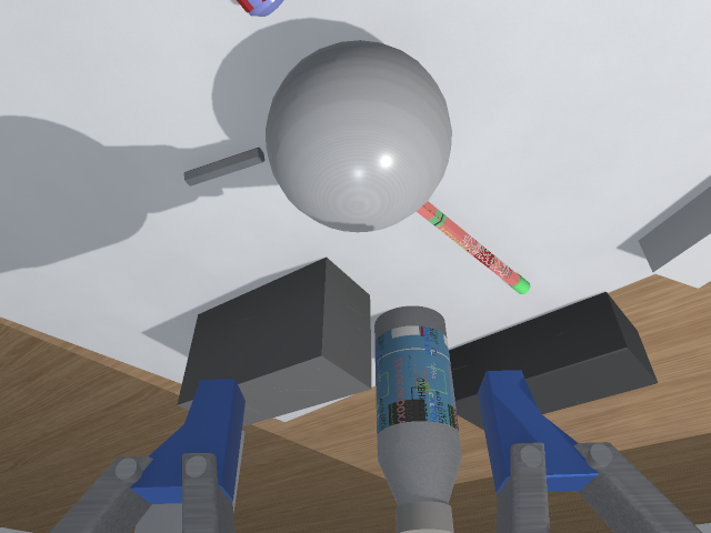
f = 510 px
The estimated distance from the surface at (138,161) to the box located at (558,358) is 10.3 in.
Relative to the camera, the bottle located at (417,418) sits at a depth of 11.1 in.
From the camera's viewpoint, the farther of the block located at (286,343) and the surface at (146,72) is the block located at (286,343).
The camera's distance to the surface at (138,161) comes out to 9.3 in.
